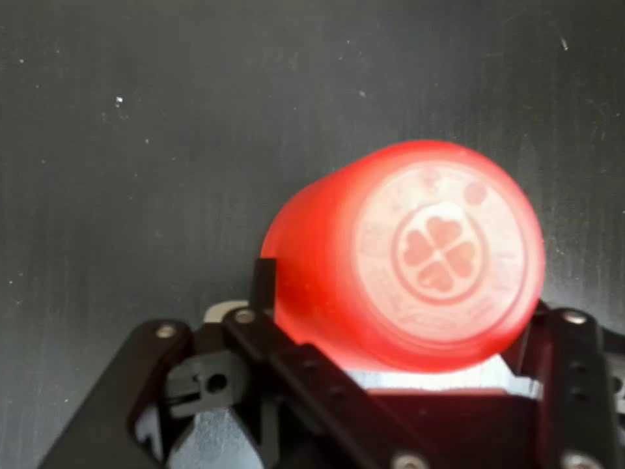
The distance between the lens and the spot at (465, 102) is 239 millimeters.
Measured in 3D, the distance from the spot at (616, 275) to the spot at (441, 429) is 196 millimeters.
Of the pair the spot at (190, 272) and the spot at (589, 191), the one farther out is the spot at (589, 191).
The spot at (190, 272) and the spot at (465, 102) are 155 millimeters apart.
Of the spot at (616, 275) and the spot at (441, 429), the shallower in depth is the spot at (441, 429).
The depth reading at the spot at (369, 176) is 128 millimeters.
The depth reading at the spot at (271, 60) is 224 millimeters.
